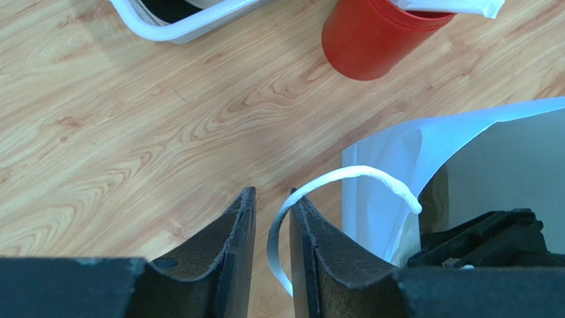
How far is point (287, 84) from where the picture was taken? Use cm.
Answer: Close to 43.9 cm.
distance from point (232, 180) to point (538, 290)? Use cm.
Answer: ~39.1 cm
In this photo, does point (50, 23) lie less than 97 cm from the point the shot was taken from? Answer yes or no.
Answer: Yes
